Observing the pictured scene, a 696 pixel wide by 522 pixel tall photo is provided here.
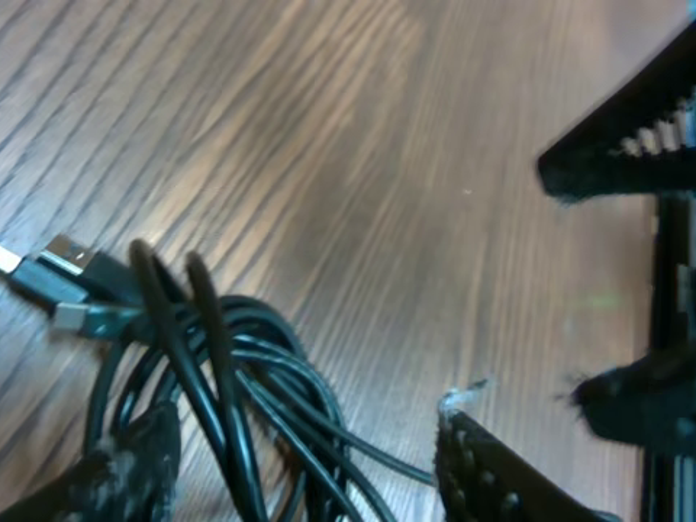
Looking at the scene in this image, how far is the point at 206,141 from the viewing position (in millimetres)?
183

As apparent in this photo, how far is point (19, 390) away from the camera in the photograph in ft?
0.425

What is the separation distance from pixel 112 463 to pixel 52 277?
0.087 metres

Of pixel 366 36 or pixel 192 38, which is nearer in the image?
pixel 192 38

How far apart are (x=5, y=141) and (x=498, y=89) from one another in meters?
0.292

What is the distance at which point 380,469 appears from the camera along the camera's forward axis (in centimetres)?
20.4

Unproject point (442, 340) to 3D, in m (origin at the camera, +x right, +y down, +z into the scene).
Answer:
(0.048, 0.040, 0.245)

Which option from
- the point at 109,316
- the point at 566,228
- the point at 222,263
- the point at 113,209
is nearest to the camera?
the point at 109,316

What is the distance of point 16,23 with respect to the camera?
0.485 feet

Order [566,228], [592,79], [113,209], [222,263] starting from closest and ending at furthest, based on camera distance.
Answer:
[113,209]
[222,263]
[566,228]
[592,79]

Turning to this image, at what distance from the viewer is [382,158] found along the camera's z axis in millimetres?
244

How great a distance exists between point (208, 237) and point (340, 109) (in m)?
0.099

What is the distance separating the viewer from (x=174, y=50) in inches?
7.16

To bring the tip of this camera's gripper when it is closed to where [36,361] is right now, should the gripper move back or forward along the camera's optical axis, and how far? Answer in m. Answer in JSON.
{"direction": "forward", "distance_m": 0.039}

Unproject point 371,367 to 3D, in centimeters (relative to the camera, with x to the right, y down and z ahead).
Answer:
(1.0, 4.8, 21.3)

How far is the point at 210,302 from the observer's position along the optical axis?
103 millimetres

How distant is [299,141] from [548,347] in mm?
204

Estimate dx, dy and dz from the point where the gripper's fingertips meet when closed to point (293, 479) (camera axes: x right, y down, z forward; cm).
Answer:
(-1.3, 4.9, 8.2)

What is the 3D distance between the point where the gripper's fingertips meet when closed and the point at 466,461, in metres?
0.031

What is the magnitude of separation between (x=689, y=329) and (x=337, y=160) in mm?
321

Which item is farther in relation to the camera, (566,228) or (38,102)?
(566,228)

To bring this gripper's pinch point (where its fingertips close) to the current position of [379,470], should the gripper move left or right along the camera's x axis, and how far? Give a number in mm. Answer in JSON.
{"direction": "right", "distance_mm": 21}

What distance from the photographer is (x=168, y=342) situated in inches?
3.61

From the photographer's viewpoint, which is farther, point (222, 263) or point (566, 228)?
point (566, 228)

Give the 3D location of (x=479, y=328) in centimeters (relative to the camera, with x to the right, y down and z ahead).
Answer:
(7.2, 3.7, 26.5)

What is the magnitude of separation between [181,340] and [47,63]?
12.2 centimetres

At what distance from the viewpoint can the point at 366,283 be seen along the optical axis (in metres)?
0.220
